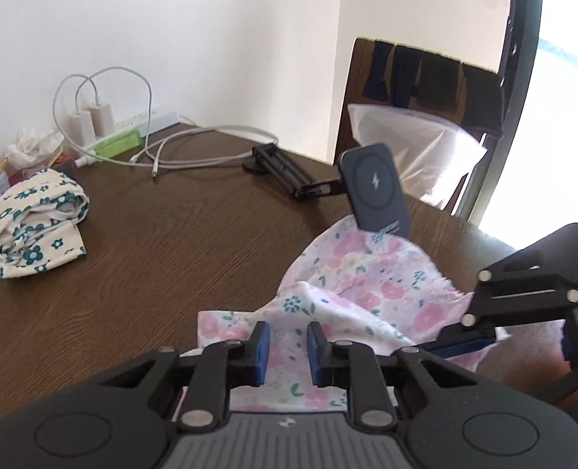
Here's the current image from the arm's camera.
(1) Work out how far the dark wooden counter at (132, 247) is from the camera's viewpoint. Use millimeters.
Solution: It's about 276 mm away.
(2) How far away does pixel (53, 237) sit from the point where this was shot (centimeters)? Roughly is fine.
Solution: 26 cm from the camera.
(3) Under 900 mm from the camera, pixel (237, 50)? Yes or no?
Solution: Yes.
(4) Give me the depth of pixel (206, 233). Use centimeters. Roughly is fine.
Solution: 30 cm.
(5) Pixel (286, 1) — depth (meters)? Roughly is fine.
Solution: Close to 0.69 m.
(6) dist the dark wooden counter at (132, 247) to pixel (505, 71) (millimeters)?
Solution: ~1143 mm
